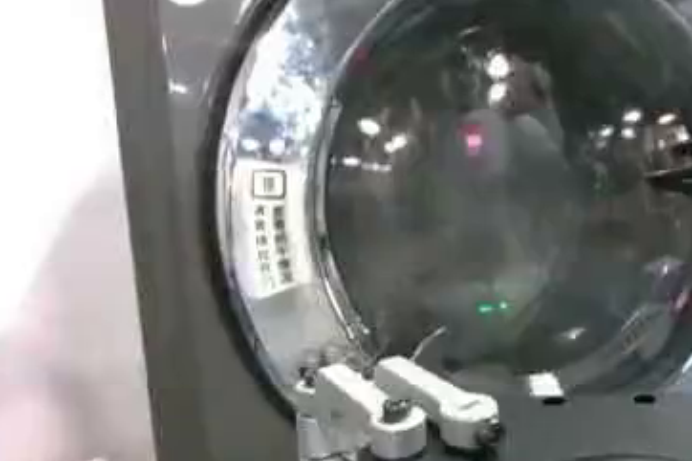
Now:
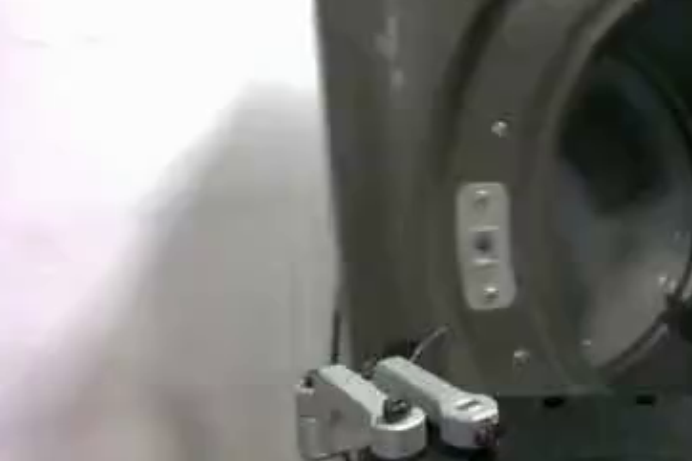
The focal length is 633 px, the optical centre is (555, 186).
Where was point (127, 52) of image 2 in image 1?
[14, 50]
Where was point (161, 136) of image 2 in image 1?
[51, 131]
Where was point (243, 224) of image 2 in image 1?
hidden
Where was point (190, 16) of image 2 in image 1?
[79, 16]
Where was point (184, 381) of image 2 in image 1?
[76, 362]
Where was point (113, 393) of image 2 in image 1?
[3, 374]
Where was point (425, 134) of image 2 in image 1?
[195, 133]
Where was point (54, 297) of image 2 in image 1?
out of view
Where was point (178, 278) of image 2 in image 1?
[70, 264]
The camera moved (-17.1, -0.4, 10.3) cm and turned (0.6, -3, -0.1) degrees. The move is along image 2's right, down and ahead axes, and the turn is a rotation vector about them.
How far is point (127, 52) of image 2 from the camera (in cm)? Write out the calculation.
Same point in image 1: (14, 50)
Lens distortion: small
Corrected for the turn = (14, 50) rotated by (-0.6, 3, 0.1) degrees = (70, 62)
Disparity in x = 70 − 127 = -57 px
Pixels from centre = 70 − 555 = -485 px
Depth = (focal length × move right − pixels from centre × move ahead) / disparity = (633 × (-17.1) − (-485) × 10.3) / (-57) = (-10824.3 − (-4995.5)) / (-57) = -5828.8 / (-57) = 102.3 cm
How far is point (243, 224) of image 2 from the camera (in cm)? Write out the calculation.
Same point in image 1: hidden, so can't triangulate
Estimated depth ≈ 109.3 cm
